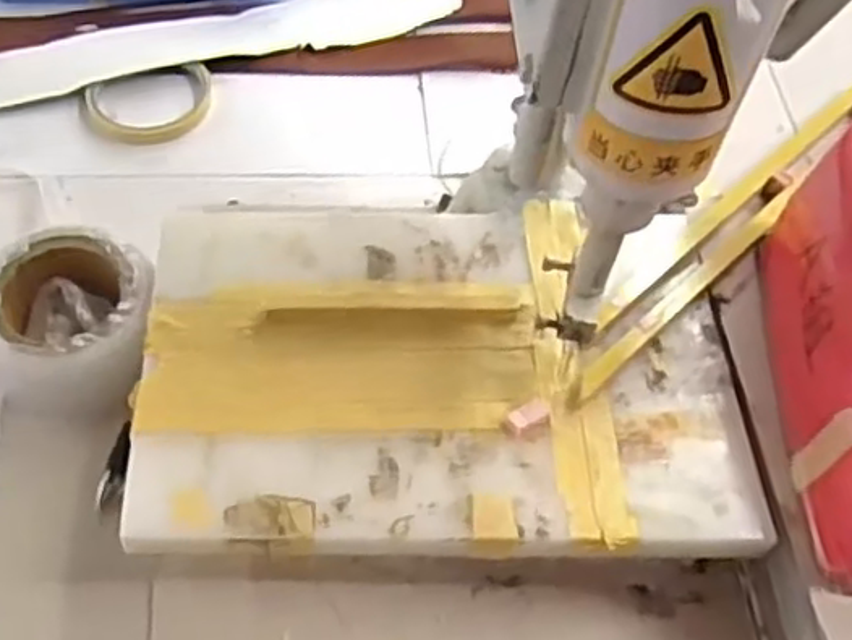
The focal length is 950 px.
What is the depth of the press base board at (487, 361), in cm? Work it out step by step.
Opposite edges: (133, 402), (739, 406)
Actual span ≈ 31.1 cm
Span in the image = √((739 - 133)² + (406 - 402)²) = 606 px
Distance = focal length · actual span / span in the image = 950 · 31.1 / 606 = 48.8 cm
